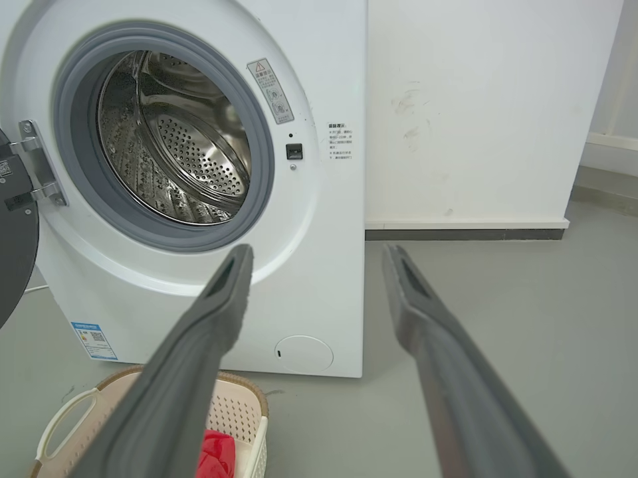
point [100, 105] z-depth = 51.5 centimeters
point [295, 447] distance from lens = 57.6 centimeters
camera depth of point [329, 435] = 59.2 centimeters
